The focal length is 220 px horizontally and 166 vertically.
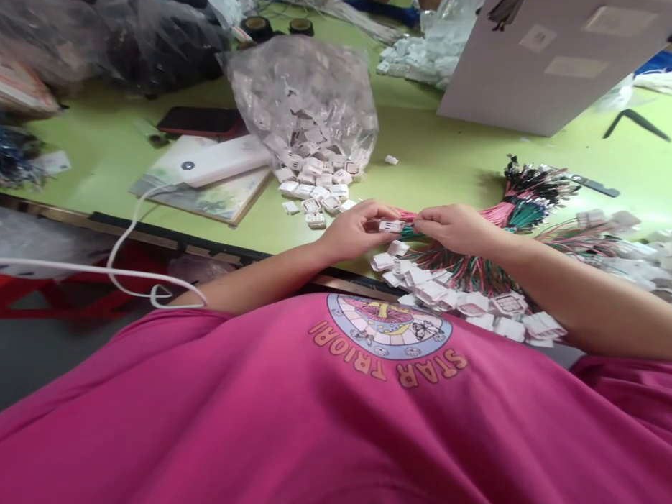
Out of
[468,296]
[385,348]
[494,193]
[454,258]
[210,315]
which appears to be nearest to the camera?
[385,348]

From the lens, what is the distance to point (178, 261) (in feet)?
3.217

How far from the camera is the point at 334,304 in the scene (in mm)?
233

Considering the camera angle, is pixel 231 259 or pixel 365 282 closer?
pixel 365 282

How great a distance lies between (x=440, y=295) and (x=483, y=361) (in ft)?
0.292

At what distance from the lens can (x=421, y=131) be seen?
1.373 feet

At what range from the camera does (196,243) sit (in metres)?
0.396

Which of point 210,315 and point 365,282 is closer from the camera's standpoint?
point 210,315

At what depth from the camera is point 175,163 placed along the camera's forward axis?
0.404 metres

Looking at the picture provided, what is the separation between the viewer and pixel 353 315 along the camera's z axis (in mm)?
222

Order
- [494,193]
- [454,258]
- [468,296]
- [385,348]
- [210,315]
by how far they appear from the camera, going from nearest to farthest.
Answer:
[385,348] → [468,296] → [210,315] → [454,258] → [494,193]

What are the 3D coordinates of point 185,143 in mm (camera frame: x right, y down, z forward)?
(-260, -253, 430)

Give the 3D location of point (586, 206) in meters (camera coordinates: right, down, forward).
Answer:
(0.445, -0.107, 0.353)

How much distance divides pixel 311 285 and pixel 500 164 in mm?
446

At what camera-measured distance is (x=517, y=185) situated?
0.336 m

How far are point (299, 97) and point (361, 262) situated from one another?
0.367 m

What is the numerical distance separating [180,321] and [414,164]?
462mm

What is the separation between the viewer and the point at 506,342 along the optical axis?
0.208 m

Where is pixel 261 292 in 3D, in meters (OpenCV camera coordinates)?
(-0.095, 0.069, 0.305)

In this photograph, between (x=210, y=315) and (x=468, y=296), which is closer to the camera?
(x=468, y=296)

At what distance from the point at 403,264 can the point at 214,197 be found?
13.47 inches

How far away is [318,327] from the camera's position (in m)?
0.201

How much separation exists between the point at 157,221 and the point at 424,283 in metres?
0.451
